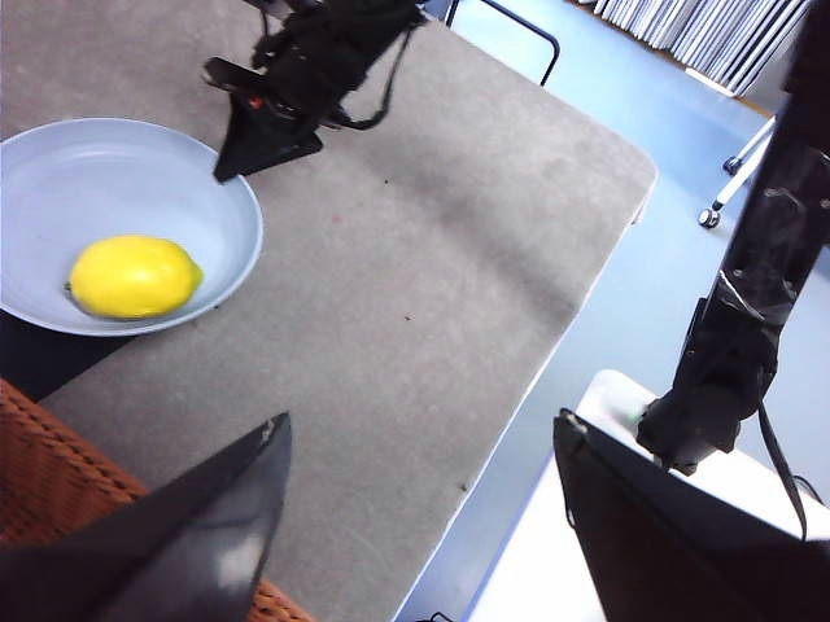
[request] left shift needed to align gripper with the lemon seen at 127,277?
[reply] Yes.
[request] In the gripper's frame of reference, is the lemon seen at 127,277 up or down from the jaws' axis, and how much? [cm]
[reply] Down 5 cm.
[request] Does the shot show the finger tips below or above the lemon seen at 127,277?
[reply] Below.
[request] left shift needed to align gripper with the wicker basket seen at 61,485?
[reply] Yes.
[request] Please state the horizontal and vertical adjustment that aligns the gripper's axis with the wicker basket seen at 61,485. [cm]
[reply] Left 21 cm / down 14 cm.
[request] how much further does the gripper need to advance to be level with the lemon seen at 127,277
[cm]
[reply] Roughly 29 cm.
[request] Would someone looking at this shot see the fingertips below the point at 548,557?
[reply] No.
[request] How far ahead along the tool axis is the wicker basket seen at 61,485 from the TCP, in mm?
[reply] Roughly 171 mm.
